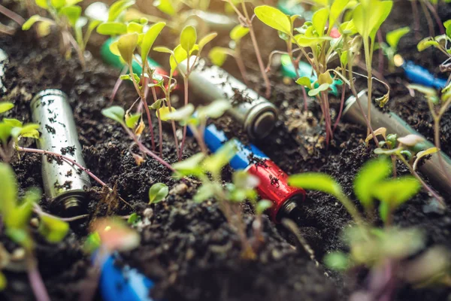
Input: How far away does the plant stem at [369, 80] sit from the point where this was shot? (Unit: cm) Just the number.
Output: 17.5
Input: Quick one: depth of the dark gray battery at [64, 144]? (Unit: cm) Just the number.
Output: 20.0
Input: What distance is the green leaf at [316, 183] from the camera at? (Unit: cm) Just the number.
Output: 14.0
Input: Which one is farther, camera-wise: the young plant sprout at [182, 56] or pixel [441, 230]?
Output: young plant sprout at [182, 56]
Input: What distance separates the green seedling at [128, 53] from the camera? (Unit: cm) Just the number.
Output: 17.2
